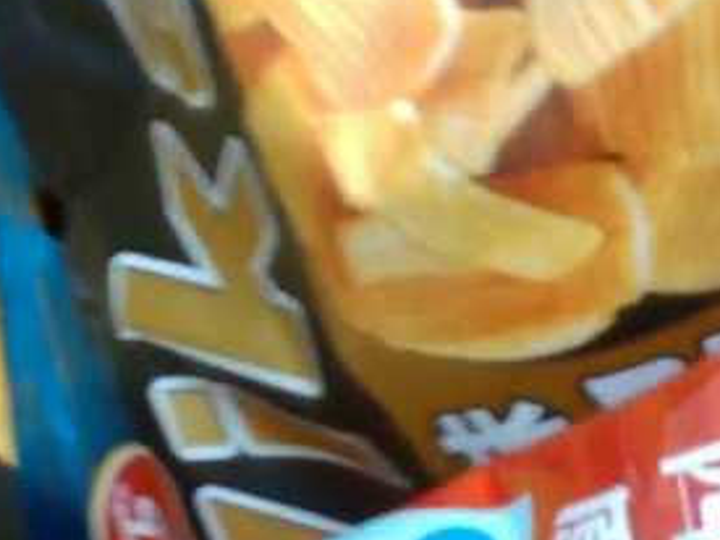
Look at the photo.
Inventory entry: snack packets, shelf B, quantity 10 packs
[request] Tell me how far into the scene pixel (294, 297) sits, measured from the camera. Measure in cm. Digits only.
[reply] 17.0
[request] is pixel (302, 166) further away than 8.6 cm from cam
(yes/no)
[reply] Yes
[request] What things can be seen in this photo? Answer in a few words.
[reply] Several colourful snack packets
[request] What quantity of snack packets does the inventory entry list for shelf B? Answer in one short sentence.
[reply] The entry lists 10 packs.
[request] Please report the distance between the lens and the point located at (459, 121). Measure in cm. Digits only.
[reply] 15.0
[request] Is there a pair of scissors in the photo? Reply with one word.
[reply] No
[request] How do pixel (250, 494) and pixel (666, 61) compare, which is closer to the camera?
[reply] pixel (666, 61)
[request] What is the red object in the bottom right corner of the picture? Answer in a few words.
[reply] A red packet with white lettering
